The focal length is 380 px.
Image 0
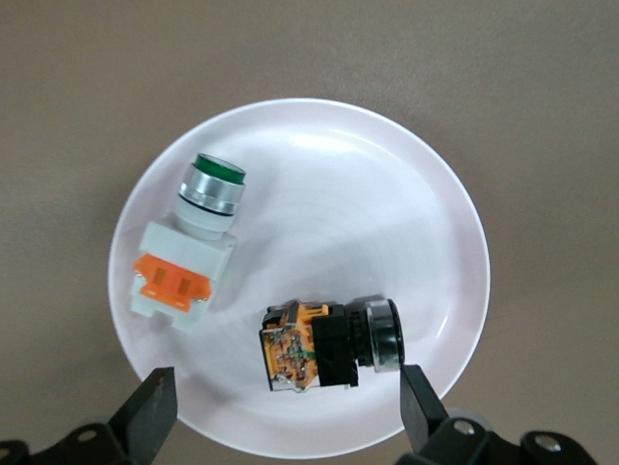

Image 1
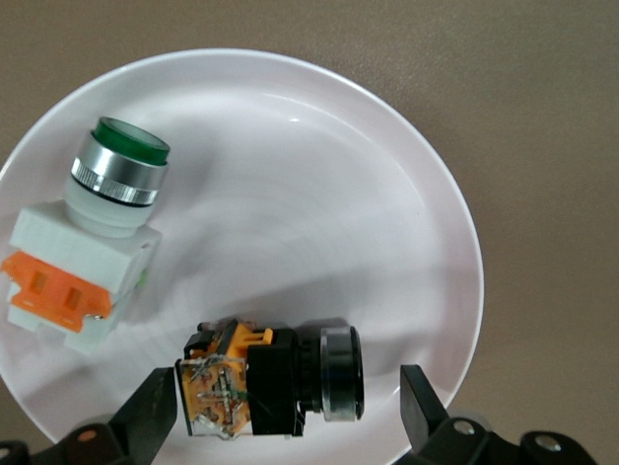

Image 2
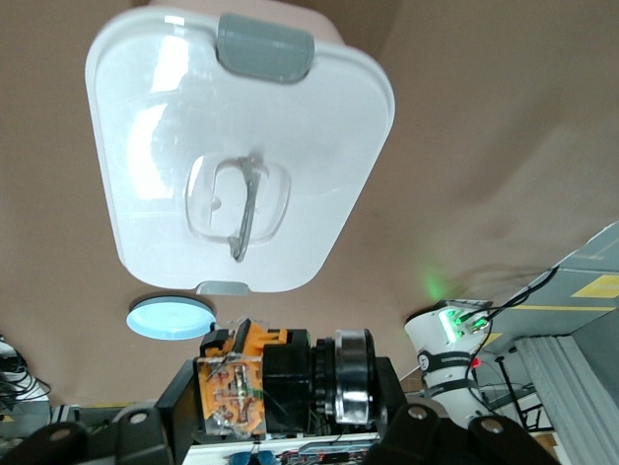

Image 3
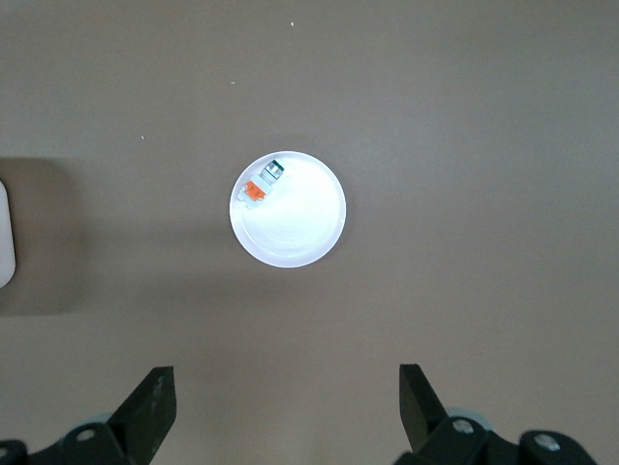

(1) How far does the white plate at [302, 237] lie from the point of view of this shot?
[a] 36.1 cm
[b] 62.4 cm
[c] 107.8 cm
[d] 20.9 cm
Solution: [b]
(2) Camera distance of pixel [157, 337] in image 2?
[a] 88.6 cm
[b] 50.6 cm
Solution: [a]
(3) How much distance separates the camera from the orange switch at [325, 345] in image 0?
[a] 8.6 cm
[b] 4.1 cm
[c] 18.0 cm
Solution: [c]
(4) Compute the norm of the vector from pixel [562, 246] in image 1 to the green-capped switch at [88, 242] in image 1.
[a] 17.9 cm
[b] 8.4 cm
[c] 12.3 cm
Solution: [a]
